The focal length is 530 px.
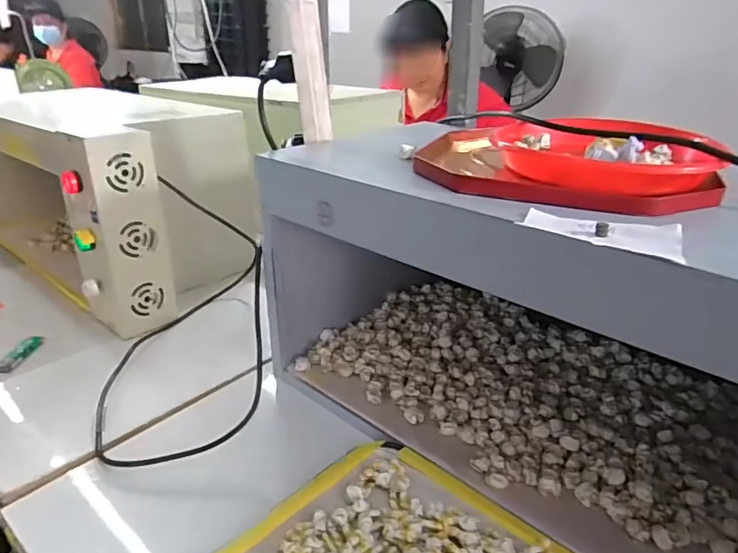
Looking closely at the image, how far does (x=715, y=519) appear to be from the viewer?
1.406 feet

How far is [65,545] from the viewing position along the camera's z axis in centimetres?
49.5

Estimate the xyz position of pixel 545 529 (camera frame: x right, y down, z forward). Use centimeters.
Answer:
(15.0, 21.4, 44.8)

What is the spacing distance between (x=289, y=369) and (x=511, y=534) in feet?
1.04

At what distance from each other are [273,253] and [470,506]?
0.33 metres

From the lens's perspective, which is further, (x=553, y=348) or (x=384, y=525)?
(x=553, y=348)

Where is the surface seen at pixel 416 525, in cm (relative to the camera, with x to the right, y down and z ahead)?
(4.1, 21.2, 45.1)

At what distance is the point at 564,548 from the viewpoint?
432 mm

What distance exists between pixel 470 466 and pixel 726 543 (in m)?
0.21

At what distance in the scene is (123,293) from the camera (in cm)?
71.6

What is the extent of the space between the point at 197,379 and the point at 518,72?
1809 mm

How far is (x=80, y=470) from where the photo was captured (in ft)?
1.73

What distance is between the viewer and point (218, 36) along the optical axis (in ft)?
5.68

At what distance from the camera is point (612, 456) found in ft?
1.62

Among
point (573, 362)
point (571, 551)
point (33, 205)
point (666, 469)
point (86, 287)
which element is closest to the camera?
point (571, 551)

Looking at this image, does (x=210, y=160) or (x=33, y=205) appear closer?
(x=210, y=160)

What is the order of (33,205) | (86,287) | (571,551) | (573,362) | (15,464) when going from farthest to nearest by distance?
(33,205), (86,287), (573,362), (15,464), (571,551)

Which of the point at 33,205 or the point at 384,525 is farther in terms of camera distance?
the point at 33,205

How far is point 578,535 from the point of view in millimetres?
450

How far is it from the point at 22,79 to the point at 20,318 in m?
1.91

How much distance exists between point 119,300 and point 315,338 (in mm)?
278

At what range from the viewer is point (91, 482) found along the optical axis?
52.8cm

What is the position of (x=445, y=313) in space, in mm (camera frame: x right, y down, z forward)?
(103, 49, 709)
